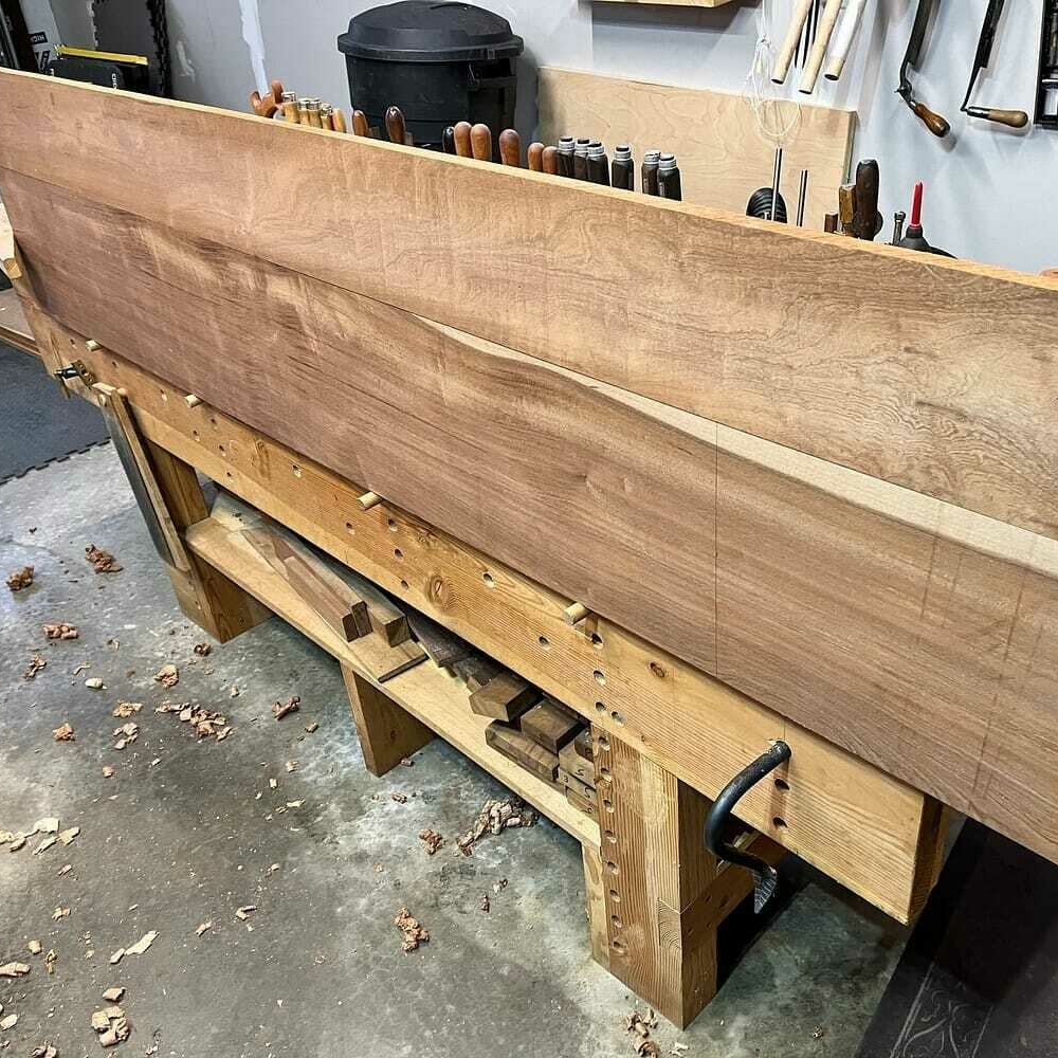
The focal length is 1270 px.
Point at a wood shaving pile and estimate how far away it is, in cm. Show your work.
Location: (496, 821)
Edges: (458, 841), (526, 806)
Size in the image = √((526 - 458)² + (841 - 806)²) = 76 px
Real size ≈ 14.2 cm
Distance = focal length · real size / size in the image = 1270 · 14.2 / 76 = 237.3 cm
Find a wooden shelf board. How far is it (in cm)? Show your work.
Location: (359, 654)
Edges: (196, 525), (596, 837)
Size in the image = √((596 - 196)² + (837 - 525)²) = 507 px
Real size ≈ 89.2 cm
Distance = focal length · real size / size in the image = 1270 · 89.2 / 507 = 223.4 cm
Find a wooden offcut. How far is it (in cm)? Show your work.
Location: (703, 137)
Edges: (536, 92), (846, 170)
Size in the image = √((846 - 536)² + (170 - 92)²) = 320 px
Real size ≈ 66.0 cm
Distance = focal length · real size / size in the image = 1270 · 66.0 / 320 = 261.9 cm
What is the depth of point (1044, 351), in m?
1.125
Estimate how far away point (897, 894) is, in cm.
144.4
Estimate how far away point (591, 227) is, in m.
1.338
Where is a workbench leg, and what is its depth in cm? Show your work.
Location: (656, 880)
Edges: (622, 743), (685, 1024)
Size in the image = √((685 - 622)² + (1024 - 743)²) = 288 px
Real size ≈ 42.3 cm
Distance = focal length · real size / size in the image = 1270 · 42.3 / 288 = 186.5 cm
